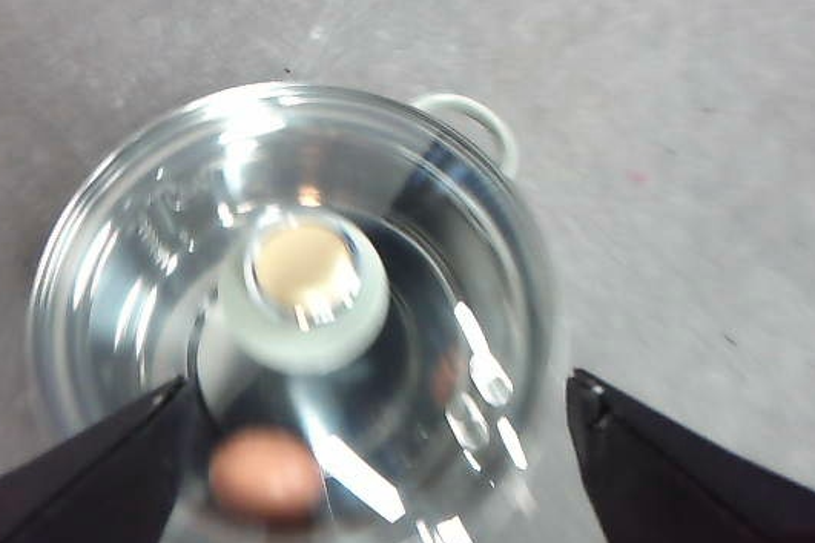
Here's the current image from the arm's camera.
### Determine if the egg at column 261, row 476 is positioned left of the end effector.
yes

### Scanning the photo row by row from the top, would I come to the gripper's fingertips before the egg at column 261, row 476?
Yes.

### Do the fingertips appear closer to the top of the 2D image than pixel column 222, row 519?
Yes.

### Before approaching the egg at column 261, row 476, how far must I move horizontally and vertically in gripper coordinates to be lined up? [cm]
5.7 cm left and 14.5 cm down.

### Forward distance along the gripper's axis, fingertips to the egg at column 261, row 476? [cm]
16.2 cm forward.

